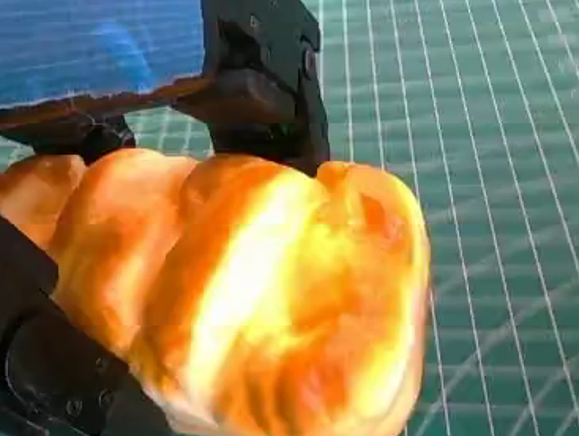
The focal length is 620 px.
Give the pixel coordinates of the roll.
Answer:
[251, 300]

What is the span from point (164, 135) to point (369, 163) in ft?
0.244

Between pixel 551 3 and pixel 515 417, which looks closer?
pixel 515 417

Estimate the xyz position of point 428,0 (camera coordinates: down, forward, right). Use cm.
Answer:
(-8.9, 25.8, 5.7)

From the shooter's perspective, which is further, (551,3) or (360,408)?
(551,3)

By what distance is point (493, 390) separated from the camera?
158 mm

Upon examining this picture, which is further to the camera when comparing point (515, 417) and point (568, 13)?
point (568, 13)

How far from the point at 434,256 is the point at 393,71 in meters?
0.082

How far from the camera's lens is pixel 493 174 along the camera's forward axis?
19.8 cm

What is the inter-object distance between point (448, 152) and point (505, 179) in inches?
0.75

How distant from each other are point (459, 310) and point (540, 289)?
2.2cm

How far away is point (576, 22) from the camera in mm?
240

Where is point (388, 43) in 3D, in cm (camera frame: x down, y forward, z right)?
(-6.8, 24.3, 3.8)

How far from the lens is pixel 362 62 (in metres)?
0.238

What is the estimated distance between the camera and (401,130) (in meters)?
0.214

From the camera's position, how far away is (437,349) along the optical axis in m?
0.165

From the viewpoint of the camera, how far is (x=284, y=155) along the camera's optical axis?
134 mm

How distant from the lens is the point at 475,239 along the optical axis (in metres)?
0.185
